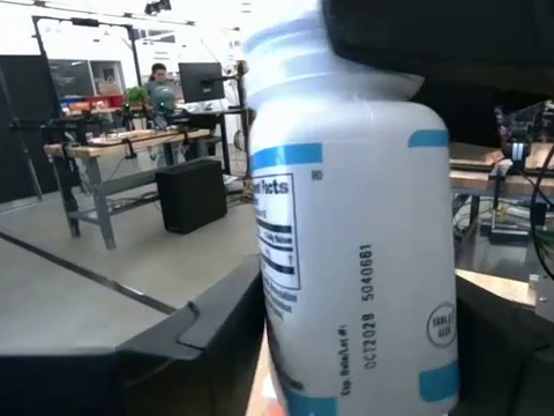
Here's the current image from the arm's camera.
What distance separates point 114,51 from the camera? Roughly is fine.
465 cm

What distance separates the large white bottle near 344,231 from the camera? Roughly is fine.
7 cm

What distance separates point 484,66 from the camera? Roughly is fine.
6 cm

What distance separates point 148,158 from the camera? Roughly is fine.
408 cm

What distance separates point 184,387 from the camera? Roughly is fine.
5 cm

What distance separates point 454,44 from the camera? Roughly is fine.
6 cm

